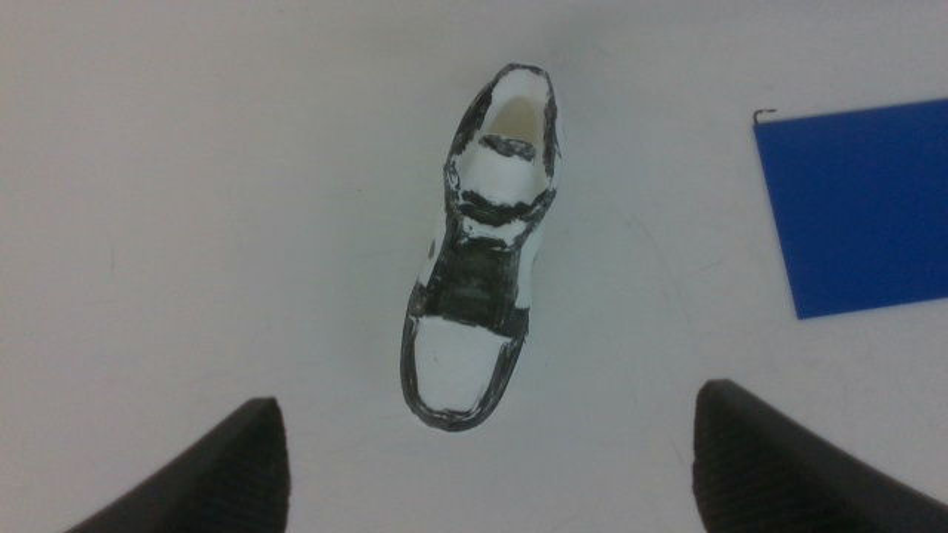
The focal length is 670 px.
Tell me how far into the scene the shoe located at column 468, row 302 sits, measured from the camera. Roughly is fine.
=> 27 centimetres.
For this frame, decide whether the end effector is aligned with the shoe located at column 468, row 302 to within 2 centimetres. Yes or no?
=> No.
